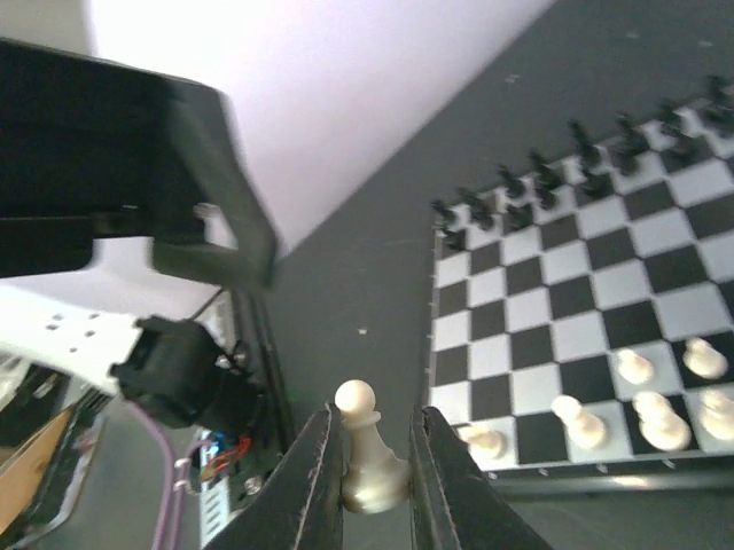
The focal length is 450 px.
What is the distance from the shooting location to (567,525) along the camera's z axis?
24.9 cm

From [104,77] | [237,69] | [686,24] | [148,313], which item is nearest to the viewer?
[104,77]

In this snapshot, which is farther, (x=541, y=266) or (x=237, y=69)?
(x=237, y=69)

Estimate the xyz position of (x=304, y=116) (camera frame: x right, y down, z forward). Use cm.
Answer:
(-8.5, -23.5, 65.8)

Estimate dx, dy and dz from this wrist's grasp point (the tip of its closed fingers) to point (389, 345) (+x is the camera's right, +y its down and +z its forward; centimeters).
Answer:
(2.2, 3.1, 32.4)

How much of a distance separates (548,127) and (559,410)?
32.8 centimetres

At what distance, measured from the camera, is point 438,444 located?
0.237 feet

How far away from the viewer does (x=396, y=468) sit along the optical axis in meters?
0.087

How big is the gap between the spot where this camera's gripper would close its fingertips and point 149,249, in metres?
0.110

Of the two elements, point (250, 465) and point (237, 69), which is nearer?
point (250, 465)

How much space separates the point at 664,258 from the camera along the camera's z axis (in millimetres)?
285

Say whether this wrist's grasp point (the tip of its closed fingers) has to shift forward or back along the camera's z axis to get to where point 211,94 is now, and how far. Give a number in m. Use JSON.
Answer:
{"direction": "forward", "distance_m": 0.051}

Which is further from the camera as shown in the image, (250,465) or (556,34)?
(556,34)

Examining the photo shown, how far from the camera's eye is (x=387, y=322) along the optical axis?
17.35 inches

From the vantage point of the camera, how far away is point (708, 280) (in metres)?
0.261

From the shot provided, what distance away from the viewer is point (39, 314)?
0.381 m

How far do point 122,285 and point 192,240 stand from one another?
0.633 meters

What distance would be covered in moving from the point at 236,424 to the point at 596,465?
1.070 ft

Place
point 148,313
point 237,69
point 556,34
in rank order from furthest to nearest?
point 148,313
point 237,69
point 556,34

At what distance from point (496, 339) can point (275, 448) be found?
236 mm

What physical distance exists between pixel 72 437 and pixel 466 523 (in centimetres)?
80.6

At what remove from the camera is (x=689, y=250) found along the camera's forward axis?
27.7 centimetres

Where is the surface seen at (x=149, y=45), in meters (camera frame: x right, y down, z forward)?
(-0.268, -0.291, 0.559)

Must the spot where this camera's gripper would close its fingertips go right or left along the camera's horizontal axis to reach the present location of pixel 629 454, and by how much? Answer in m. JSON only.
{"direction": "right", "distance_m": 0.139}

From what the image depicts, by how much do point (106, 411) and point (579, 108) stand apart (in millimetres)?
831

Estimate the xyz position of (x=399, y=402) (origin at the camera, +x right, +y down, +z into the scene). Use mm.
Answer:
(31, 105, 373)

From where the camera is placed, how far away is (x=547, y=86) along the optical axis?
19.67 inches
